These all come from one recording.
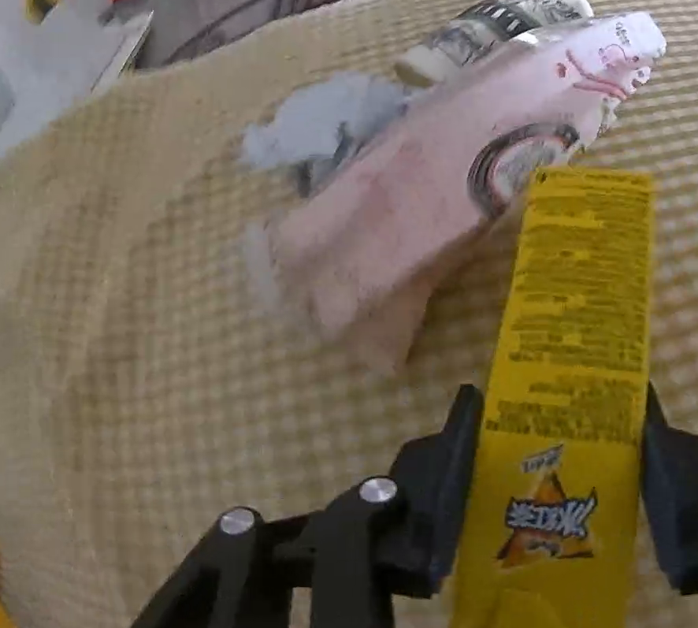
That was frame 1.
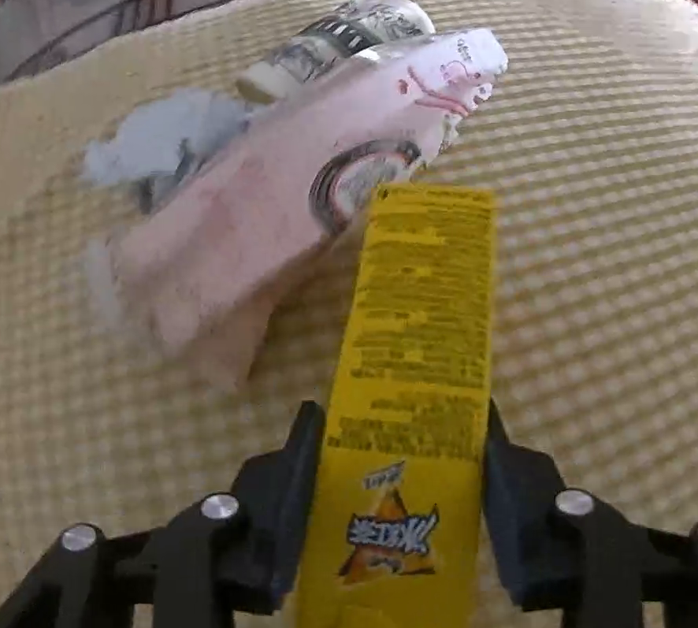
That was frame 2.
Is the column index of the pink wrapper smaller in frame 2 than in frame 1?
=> yes
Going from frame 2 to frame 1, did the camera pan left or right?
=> left
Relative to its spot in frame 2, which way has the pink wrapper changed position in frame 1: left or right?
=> right
